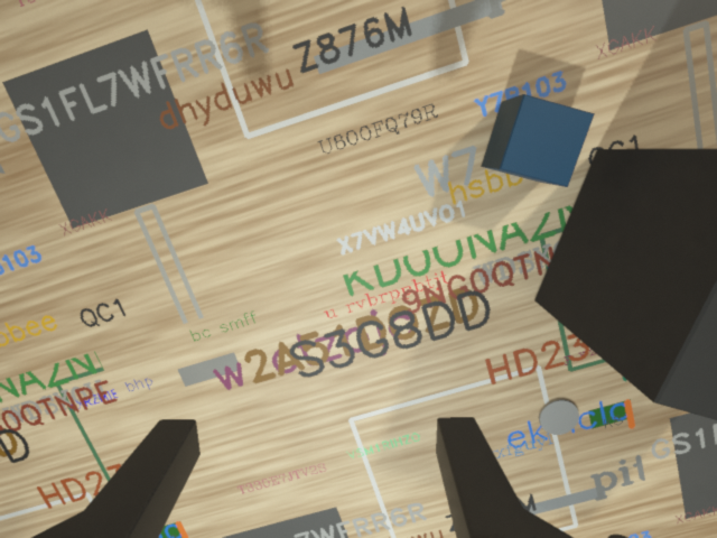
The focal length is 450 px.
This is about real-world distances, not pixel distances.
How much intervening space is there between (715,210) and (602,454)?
17.6 centimetres

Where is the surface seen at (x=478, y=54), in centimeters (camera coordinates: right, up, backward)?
(5.4, 9.7, -20.5)

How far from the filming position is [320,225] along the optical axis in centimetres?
22.4

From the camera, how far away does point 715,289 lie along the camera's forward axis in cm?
12.9

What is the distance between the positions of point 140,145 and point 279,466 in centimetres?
18.7

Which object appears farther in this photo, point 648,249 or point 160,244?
point 160,244

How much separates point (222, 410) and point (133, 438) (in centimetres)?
5.4

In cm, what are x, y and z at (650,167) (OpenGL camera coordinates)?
(11.1, 3.9, -17.2)

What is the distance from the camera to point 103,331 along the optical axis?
0.239 m

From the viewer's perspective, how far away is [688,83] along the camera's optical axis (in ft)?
0.681

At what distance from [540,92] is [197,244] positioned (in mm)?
179

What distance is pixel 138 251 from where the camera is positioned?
228 mm

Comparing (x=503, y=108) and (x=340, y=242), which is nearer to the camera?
(x=503, y=108)

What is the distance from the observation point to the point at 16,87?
208 millimetres

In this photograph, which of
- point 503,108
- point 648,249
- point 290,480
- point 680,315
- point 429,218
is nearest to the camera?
point 680,315

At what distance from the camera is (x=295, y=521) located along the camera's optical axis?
0.884 ft

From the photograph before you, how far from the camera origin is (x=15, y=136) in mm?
214
